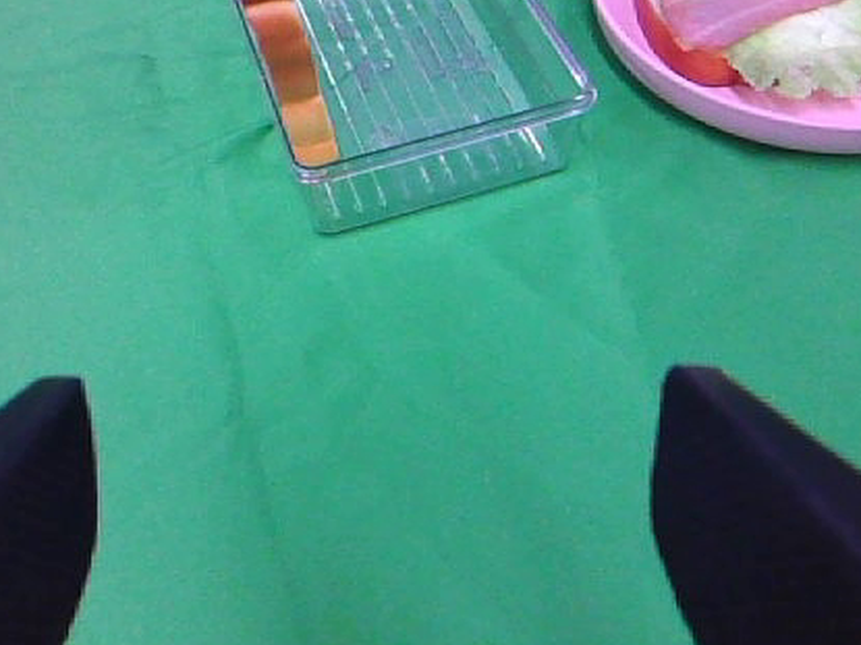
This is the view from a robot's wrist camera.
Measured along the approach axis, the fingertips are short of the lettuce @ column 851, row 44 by 359mm.
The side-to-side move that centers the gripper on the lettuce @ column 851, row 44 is 226mm right.
